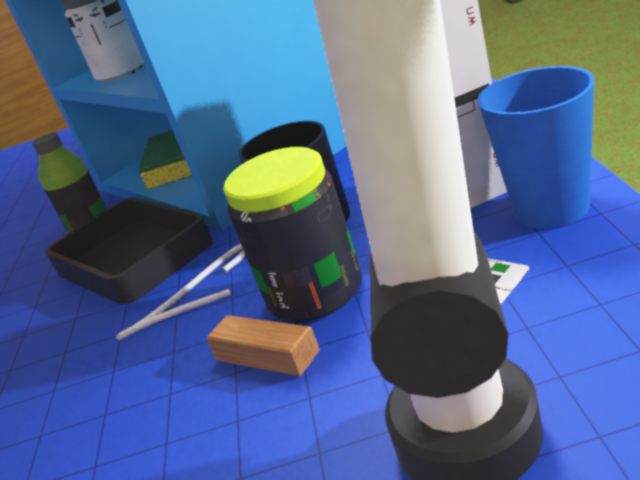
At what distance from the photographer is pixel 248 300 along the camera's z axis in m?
0.64

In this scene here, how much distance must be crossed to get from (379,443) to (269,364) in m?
0.12

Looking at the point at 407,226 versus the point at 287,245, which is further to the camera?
the point at 287,245

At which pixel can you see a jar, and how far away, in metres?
(293, 233), 0.535 metres

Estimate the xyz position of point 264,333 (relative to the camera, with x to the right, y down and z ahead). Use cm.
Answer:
(-4.2, 7.1, 54.1)

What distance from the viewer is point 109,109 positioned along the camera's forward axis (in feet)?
3.12

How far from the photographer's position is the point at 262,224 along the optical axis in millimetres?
532

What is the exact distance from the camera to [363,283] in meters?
0.61

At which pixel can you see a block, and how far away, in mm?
(264,344), 530 mm

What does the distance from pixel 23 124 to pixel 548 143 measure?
2.90 m

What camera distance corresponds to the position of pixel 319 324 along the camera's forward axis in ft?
1.89

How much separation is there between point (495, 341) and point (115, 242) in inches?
22.44

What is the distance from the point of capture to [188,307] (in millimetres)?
648

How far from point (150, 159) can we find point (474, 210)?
0.43 metres

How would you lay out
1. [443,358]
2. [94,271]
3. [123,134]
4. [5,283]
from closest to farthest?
[443,358]
[94,271]
[5,283]
[123,134]

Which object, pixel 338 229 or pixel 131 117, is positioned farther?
pixel 131 117

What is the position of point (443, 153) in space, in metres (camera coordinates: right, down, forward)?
(0.055, -0.038, 0.315)

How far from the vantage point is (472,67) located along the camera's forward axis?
60.1cm

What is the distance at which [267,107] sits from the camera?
30.53 inches
